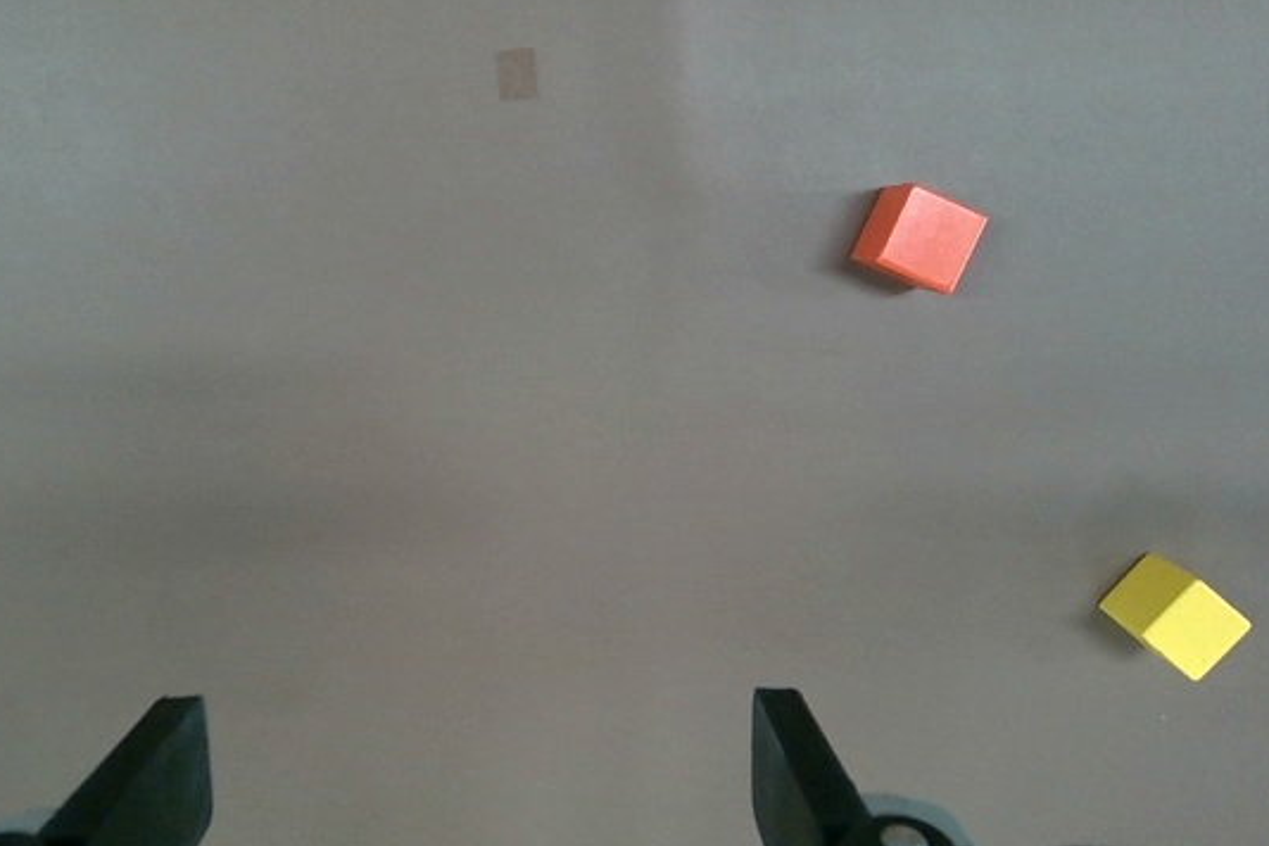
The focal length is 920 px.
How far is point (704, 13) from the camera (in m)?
0.547
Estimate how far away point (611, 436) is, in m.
0.586
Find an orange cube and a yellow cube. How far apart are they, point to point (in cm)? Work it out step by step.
Orange cube: at (920, 238), depth ≈ 52.4 cm
Yellow cube: at (1163, 602), depth ≈ 56.3 cm
Offset in the image plane ≈ 27.5 cm
Depth offset = 56.3 - 52.4 = 3.9 cm
Distance = √(offset in the image plane² + depth offset²) = √(27.5² + 3.9²) = 27.8 cm
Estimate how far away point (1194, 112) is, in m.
0.557
